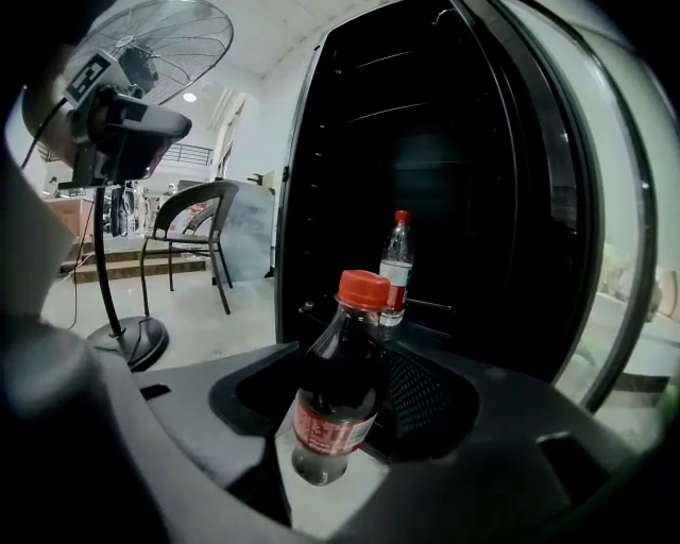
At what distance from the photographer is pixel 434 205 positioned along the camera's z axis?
0.397 metres

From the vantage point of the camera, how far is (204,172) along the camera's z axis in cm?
436.9

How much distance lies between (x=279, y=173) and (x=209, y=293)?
115.5cm

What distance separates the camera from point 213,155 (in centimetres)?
439.0

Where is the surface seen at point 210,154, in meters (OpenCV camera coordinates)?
(-4.969, -4.284, 4.317)

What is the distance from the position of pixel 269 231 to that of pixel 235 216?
1.088 ft

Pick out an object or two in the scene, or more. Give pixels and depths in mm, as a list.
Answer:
- soda bottle [338,381]: 82 mm
- fridge [447,159]: 346 mm

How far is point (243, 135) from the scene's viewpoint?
1986 mm

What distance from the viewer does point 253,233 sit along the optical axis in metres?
1.256

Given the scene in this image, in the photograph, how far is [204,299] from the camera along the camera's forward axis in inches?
32.43

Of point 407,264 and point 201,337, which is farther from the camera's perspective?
point 201,337

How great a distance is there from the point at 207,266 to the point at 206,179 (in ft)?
19.049

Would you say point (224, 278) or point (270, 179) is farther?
point (270, 179)

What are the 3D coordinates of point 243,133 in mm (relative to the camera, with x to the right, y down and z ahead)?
(-1669, -2286, 2004)

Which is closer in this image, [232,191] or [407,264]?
[407,264]

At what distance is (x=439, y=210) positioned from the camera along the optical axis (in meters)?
0.389

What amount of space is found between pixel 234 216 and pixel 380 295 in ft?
4.568

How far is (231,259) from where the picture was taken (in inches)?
45.09
